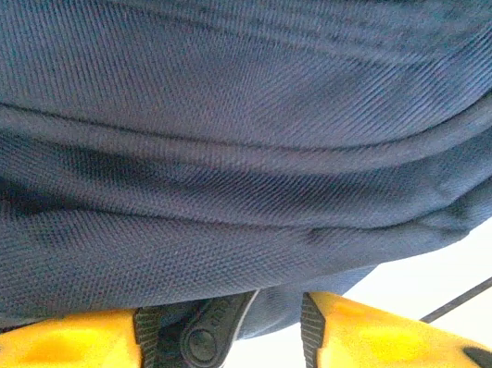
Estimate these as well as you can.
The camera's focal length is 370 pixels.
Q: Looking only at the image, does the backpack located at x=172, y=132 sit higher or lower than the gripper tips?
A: higher
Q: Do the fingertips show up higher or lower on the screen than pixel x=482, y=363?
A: higher
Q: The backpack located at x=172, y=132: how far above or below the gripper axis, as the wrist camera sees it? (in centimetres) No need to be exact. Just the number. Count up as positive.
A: 5
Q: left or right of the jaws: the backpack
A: left
